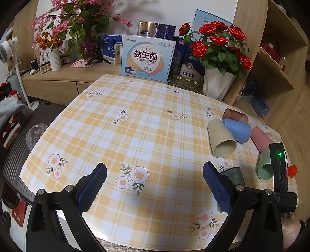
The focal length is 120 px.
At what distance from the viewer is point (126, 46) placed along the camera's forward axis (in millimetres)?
505

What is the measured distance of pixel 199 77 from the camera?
0.732 m

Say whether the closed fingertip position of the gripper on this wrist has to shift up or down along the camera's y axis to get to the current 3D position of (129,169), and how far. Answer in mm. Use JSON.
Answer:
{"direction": "down", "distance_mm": 52}

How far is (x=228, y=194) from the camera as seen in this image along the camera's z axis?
0.201ft

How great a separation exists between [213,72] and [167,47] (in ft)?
0.841

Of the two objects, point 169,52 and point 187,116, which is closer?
point 187,116

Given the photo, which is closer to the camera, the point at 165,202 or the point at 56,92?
the point at 165,202

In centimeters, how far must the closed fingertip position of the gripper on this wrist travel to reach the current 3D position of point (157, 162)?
14.2

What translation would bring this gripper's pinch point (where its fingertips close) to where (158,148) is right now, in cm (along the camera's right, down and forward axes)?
(1.0, 1.5, 16.1)

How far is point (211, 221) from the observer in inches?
6.96

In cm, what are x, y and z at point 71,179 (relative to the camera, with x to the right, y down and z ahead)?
(-17.8, 10.9, 19.5)

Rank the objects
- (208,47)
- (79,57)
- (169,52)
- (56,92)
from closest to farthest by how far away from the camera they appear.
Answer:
(208,47), (169,52), (56,92), (79,57)

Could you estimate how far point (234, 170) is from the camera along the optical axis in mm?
206

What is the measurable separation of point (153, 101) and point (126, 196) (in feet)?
1.076

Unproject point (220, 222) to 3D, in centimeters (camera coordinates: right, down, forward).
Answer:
(14.7, 20.8, 17.5)

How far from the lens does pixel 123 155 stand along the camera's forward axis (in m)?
0.264

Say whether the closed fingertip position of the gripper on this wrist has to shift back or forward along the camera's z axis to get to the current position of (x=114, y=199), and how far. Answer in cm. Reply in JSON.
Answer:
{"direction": "forward", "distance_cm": 6.2}

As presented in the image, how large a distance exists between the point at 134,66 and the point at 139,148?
499 mm

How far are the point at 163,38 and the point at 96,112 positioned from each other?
0.551 metres

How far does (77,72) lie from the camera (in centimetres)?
62.9

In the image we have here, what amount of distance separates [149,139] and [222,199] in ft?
0.823

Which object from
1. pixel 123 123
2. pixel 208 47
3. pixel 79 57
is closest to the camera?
pixel 123 123

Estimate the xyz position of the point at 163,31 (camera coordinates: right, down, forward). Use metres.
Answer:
(0.052, -0.546, 0.506)

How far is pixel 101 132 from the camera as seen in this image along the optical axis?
11.62 inches

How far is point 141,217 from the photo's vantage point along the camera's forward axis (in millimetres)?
177

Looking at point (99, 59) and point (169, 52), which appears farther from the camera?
point (99, 59)

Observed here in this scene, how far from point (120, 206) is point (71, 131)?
239 millimetres
